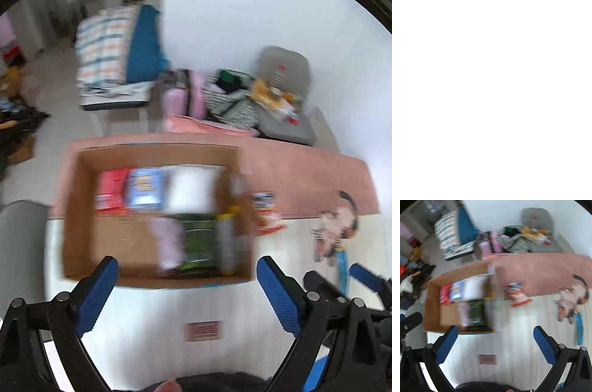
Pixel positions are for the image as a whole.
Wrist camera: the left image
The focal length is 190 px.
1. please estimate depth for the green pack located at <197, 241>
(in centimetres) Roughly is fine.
The depth of the green pack located at <197, 241> is 34 cm.
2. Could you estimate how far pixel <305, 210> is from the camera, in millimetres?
From the viewpoint of this photo, pixel <305, 210> is 453 mm away.
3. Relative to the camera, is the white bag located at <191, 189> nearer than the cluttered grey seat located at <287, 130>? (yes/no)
yes
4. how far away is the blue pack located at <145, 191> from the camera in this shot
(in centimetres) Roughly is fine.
The blue pack located at <145, 191> is at a depth of 38 cm.
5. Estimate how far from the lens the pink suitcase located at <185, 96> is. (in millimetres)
The pink suitcase located at <185, 96> lies at roughly 884 mm from the camera.
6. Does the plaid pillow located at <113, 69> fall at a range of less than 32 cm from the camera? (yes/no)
no
